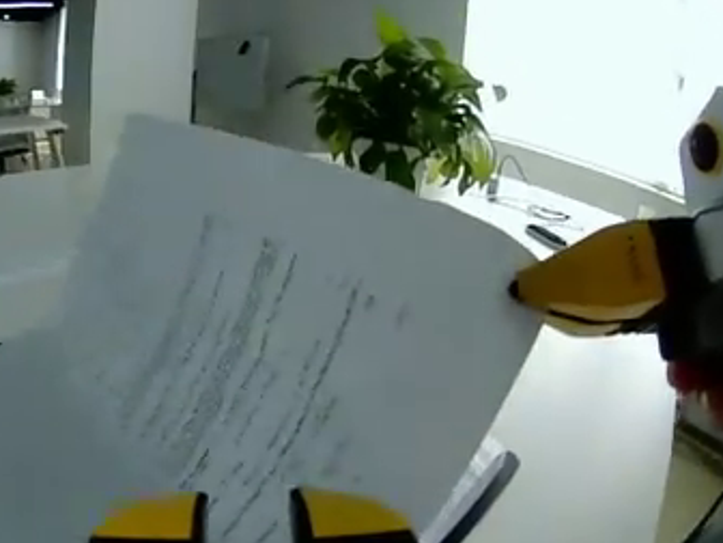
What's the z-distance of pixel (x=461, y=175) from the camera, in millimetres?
911

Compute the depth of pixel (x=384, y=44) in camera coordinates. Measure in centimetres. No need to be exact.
85

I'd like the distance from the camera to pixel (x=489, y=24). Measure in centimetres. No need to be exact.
219

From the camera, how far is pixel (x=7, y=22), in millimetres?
4030

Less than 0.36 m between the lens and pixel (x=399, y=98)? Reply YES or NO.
NO

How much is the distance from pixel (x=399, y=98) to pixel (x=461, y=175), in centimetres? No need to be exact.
22

